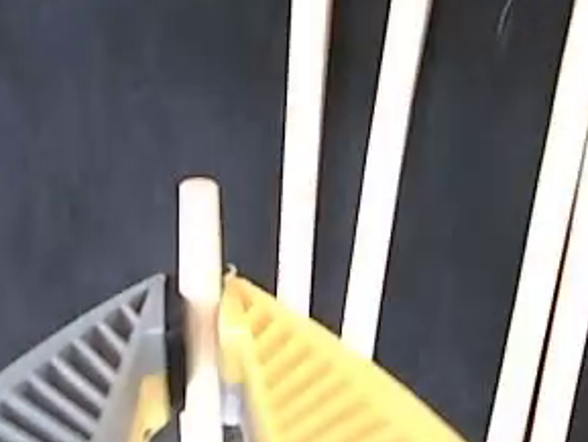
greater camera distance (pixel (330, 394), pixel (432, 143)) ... Pixel (432, 143)
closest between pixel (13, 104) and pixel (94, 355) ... Pixel (94, 355)
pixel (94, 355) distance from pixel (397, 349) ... 8.2 cm
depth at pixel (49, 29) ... 18.1 cm
